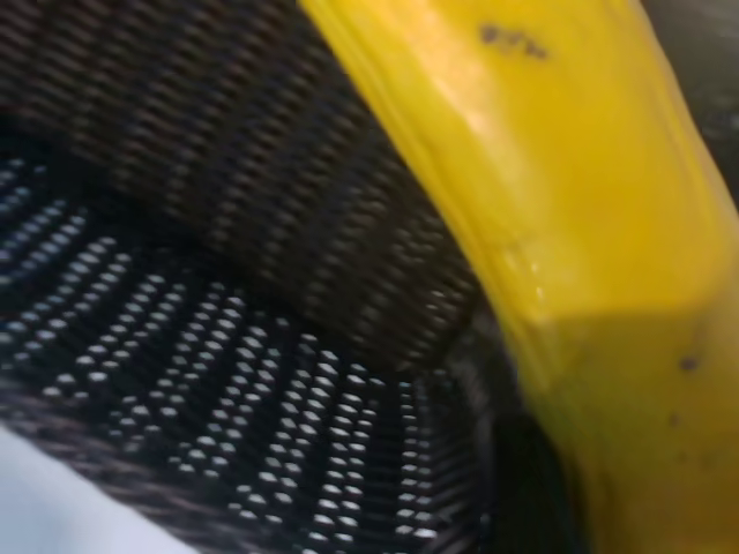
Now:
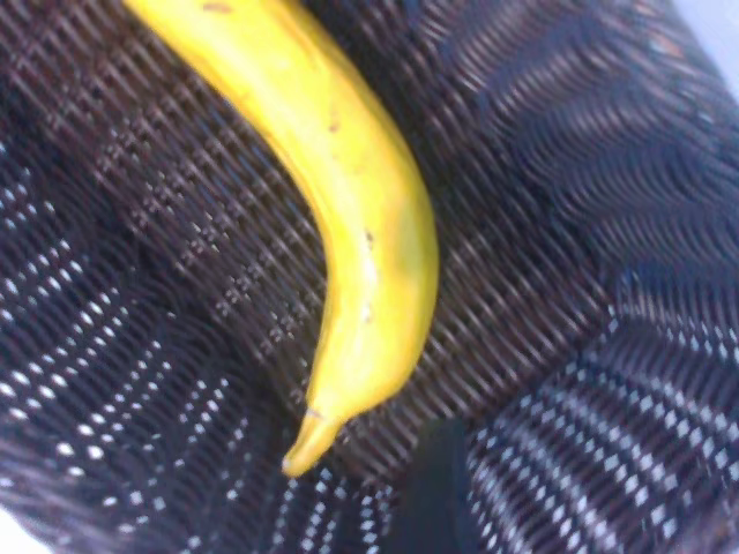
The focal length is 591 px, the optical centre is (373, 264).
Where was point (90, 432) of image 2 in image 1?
[104, 352]
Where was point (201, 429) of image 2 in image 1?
[218, 339]
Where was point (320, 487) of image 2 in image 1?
[353, 375]
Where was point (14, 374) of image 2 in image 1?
[27, 315]
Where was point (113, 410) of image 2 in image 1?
[125, 332]
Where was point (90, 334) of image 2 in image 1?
[97, 275]
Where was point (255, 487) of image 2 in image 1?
[281, 381]
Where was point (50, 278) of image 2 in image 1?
[54, 236]
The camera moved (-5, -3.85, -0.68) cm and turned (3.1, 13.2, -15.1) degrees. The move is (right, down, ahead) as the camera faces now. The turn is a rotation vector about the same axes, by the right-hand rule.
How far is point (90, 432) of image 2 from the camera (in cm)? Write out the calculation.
Match in image 1: (104, 352)
Lens distortion: small
Corrected for the turn = (104, 352) rotated by (-3.1, -13.2, 15.1) degrees = (-106, 296)
Shift in x = -106 - 90 = -196 px
Pixels from centre = -106 - 373 = -479 px
Depth = (focal length * move right - pixels from centre * move ahead) / shift = (591 * (-5) - (-479) * (-0.68)) / (-196) = (-2955 - 325.72) / (-196) = -3280.72 / (-196) = 16.7 cm
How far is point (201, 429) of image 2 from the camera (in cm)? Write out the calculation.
Match in image 1: (218, 339)
Lens distortion: small
Corrected for the turn = (218, 339) rotated by (-3.1, -13.2, 15.1) degrees = (39, 314)
Shift in x = 39 - 201 = -162 px
Pixels from centre = 39 - 373 = -334 px
Depth = (focal length * move right - pixels from centre * move ahead) / shift = (591 * (-5) - (-334) * (-0.68)) / (-162) = (-2955 - 227.12) / (-162) = -3182.12 / (-162) = 19.6 cm
